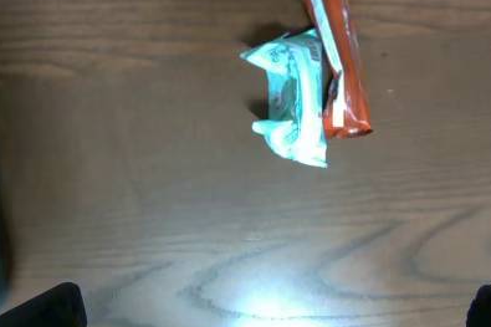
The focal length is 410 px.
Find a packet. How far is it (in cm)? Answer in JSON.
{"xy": [289, 56], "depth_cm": 33.6}
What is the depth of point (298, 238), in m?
0.384
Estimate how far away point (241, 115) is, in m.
0.378
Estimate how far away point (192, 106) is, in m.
0.374
